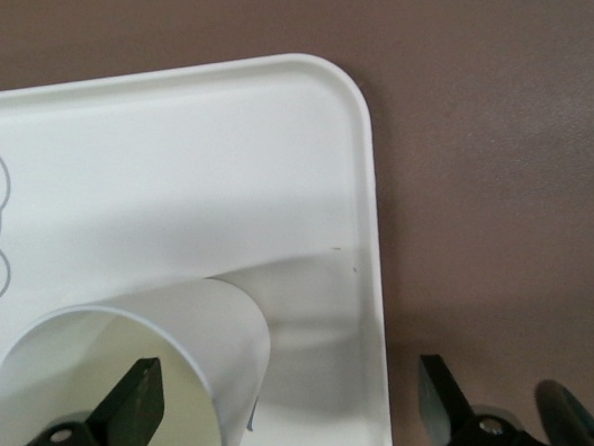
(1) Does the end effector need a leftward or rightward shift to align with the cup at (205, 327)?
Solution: Left, that's it.
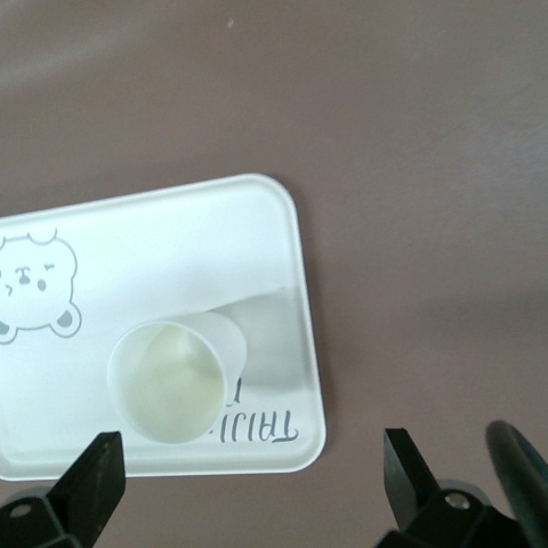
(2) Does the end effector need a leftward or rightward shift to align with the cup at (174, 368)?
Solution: Left, that's it.
